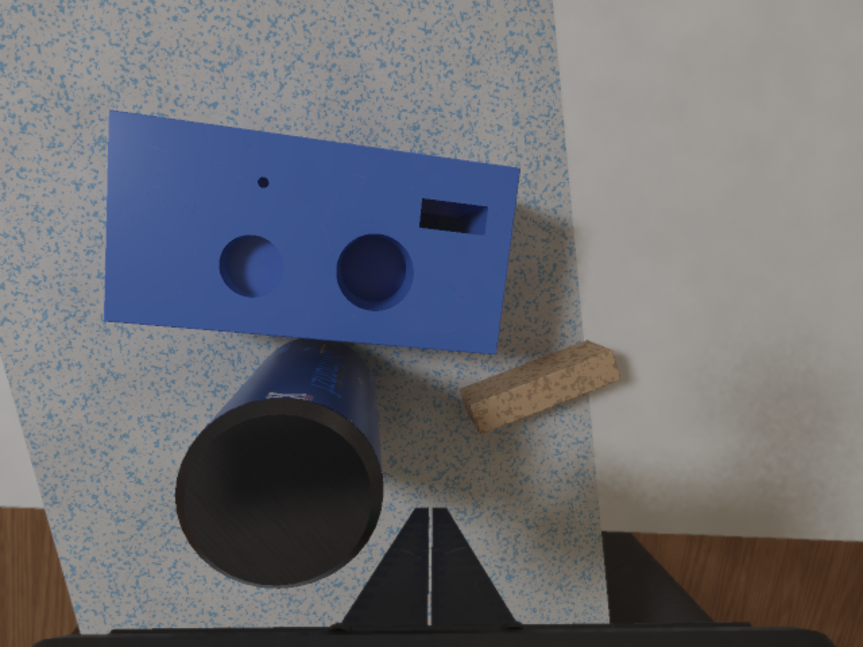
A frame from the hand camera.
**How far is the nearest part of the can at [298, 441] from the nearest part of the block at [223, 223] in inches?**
0.4

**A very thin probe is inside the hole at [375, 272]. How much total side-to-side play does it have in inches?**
1.2

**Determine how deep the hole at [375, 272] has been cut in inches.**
1.5

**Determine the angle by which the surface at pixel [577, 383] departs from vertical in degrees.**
90

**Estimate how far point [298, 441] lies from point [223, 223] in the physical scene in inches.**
3.7

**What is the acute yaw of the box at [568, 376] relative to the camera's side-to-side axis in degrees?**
19

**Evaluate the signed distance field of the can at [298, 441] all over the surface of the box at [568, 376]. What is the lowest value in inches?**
1.9

